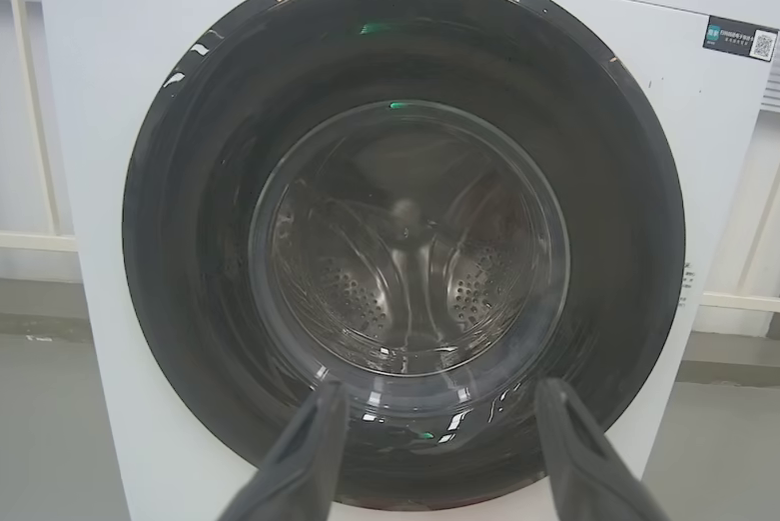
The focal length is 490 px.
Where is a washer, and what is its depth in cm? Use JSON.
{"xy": [402, 159], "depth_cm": 43.3}
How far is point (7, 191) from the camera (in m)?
1.073
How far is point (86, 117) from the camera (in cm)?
38.2
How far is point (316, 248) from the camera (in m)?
0.473
